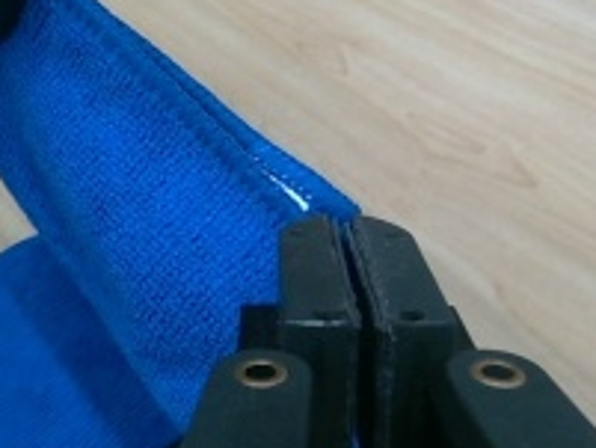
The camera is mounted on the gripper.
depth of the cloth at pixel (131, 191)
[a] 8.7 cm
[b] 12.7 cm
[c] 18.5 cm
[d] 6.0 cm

[b] 12.7 cm

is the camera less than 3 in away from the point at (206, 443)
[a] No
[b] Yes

[b] Yes

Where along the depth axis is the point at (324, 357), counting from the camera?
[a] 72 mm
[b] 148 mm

[a] 72 mm

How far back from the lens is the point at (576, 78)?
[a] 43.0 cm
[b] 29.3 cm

[b] 29.3 cm

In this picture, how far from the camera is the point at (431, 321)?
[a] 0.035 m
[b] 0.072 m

[b] 0.072 m

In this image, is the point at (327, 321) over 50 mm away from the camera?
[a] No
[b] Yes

[b] Yes

